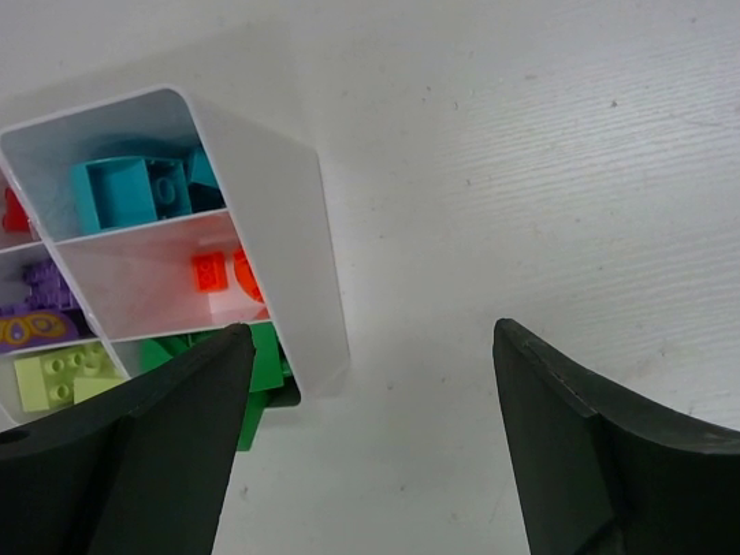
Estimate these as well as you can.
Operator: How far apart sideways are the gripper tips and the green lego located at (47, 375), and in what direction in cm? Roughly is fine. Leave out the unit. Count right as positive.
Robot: -20
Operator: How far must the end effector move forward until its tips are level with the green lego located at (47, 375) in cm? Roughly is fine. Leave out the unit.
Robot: 7
